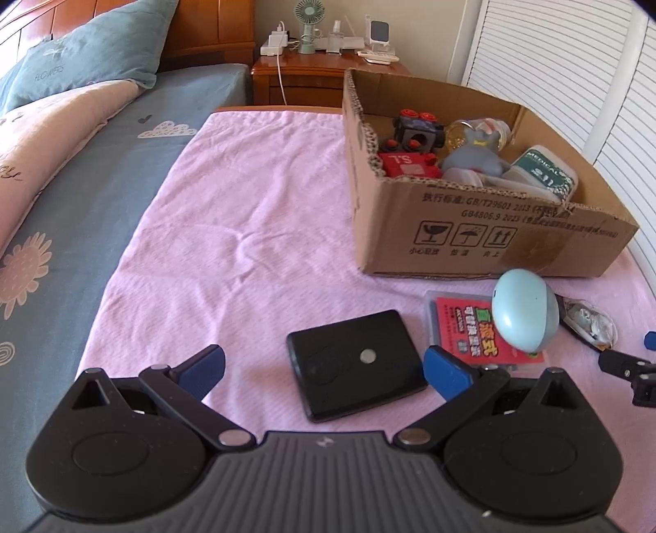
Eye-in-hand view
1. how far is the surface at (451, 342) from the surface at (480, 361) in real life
0.8 inches.
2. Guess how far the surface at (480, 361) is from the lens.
6.0 inches.
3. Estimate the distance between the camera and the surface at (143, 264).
7.5 inches.
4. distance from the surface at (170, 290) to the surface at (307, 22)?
39.1 inches.
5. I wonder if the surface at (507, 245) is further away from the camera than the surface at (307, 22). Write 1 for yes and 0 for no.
0
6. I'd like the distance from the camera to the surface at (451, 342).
6.3 inches.
